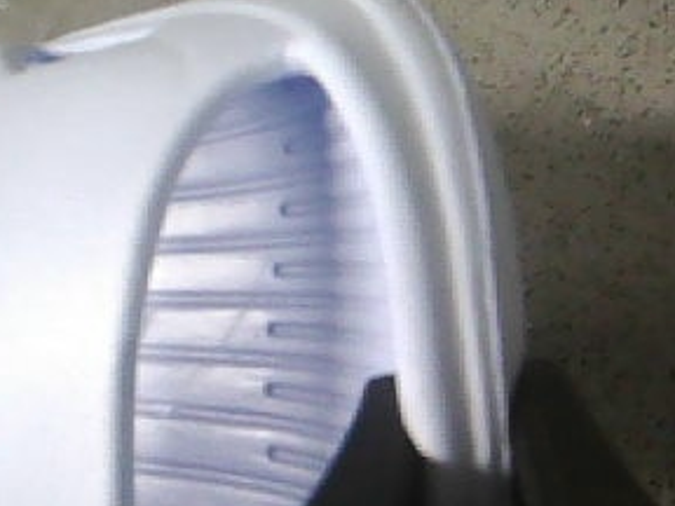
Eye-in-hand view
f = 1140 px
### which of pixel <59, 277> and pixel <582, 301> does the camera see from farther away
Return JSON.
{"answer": "pixel <582, 301>"}

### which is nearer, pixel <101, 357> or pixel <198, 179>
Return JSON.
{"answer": "pixel <101, 357>"}

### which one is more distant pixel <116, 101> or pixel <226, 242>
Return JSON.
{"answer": "pixel <226, 242>"}

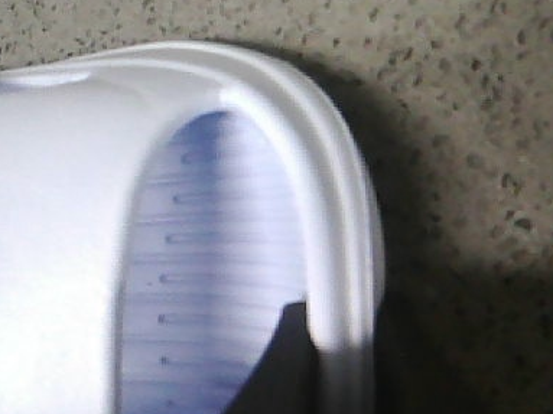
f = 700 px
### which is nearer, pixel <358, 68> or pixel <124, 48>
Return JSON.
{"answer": "pixel <358, 68>"}

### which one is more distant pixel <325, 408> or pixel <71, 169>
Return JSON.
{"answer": "pixel <71, 169>"}

